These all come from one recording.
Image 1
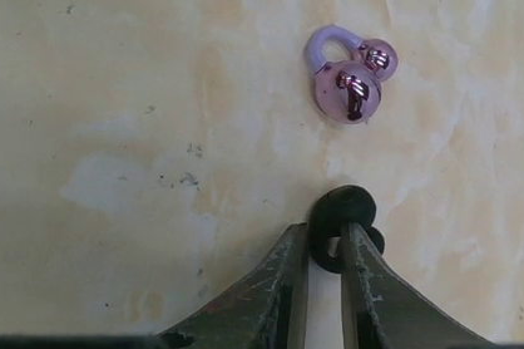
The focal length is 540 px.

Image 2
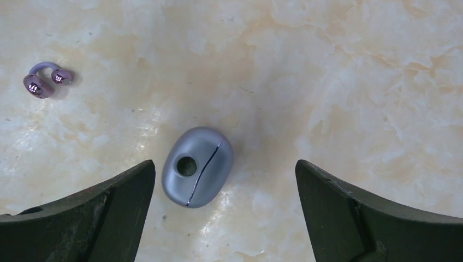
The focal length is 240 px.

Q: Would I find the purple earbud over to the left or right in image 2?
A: left
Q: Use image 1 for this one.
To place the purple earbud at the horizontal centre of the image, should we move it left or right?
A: left
